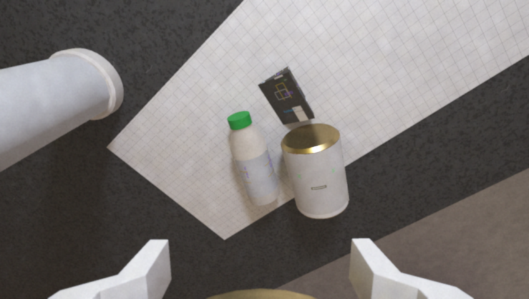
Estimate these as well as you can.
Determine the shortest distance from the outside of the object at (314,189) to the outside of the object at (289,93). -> 0.9 cm
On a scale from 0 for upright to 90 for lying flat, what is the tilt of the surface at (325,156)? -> 67 degrees
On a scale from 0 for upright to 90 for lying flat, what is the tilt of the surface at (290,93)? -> 54 degrees
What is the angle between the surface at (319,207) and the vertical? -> 82 degrees
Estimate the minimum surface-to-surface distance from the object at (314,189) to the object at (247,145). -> 2.1 cm
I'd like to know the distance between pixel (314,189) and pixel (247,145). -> 9.8 cm
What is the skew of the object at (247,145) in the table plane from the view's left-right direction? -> 75 degrees
